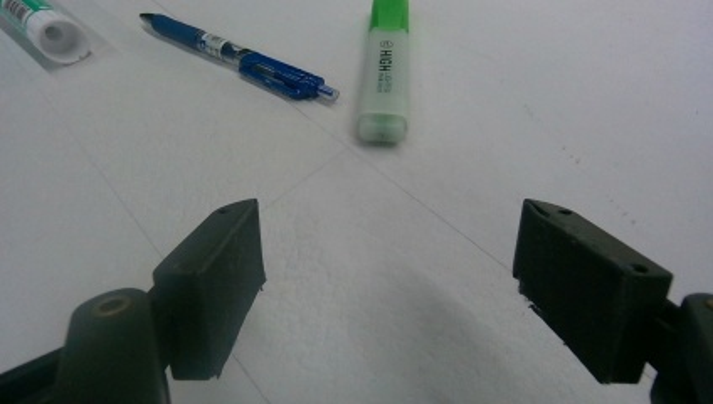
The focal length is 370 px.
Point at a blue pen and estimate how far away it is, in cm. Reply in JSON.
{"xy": [288, 79], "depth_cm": 19.3}
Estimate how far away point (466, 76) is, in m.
0.205
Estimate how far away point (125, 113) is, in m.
0.191
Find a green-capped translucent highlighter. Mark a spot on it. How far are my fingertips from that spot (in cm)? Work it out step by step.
Where the fingertips would meet: pixel (384, 229), depth ≈ 11.2 cm
Green-capped translucent highlighter: pixel (382, 122), depth ≈ 16.7 cm
Ahead = object depth − fingertip depth = 16.7 − 11.2 = 5.5 cm
Right of the fingertips ≈ 0.4 cm
Down from the fingertips ≈ -4.5 cm
Distance = √(ahead² + right² + down²) = √(5.5² + 0.4² + (-4.5)²) = 7.1 cm
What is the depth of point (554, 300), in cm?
8.3
